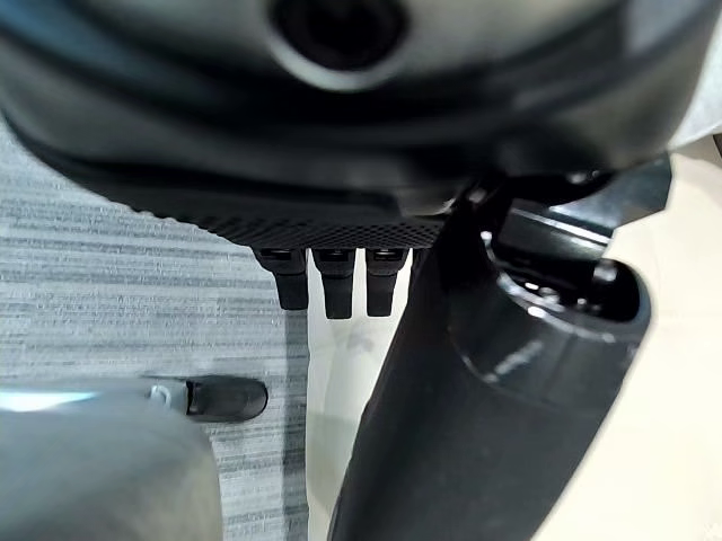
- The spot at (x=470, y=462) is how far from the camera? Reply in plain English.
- The camera is 6.3 centimetres from the spot at (x=470, y=462).
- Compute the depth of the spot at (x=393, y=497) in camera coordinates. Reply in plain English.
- Around 7.4 centimetres.
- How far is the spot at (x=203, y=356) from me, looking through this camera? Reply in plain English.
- The spot at (x=203, y=356) sits about 58.0 centimetres away.
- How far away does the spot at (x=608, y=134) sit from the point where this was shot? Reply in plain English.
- The depth is 5.3 centimetres.
